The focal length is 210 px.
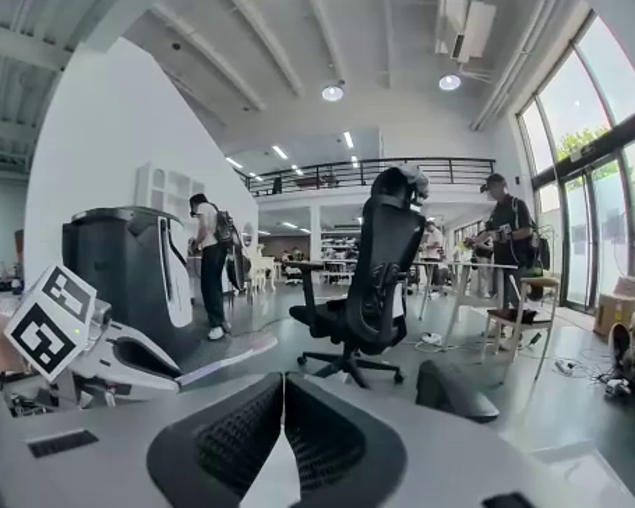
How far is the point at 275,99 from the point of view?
5.709 metres

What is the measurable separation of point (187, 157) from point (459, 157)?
662.7cm

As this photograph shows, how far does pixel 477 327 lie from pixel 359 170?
5179mm

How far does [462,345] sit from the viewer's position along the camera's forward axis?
1727 mm

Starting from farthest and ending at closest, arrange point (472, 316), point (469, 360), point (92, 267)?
point (472, 316) > point (469, 360) > point (92, 267)

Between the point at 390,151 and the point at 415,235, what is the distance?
18.719 feet

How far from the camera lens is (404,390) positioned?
109.4 centimetres

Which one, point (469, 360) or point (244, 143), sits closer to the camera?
point (469, 360)

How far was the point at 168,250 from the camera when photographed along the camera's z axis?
1185 millimetres

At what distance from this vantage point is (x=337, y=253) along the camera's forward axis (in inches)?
248.10

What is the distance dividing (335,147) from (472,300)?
6.107 meters

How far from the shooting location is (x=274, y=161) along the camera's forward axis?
6692mm

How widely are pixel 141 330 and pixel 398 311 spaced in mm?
1416

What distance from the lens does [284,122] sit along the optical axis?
5942mm

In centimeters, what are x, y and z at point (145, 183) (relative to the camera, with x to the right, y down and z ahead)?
(-196.4, -86.8, 191.6)

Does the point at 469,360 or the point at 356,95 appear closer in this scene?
the point at 469,360

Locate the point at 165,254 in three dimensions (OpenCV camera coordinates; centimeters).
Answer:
(-98.4, -0.7, 115.4)

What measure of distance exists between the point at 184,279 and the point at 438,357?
6.850ft

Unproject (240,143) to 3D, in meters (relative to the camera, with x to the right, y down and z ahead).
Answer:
(-2.437, -3.721, 6.242)

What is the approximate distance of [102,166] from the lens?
138.5cm

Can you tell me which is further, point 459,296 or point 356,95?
point 356,95

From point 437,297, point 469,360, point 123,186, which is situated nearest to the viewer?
point 469,360

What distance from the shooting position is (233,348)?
5.111ft
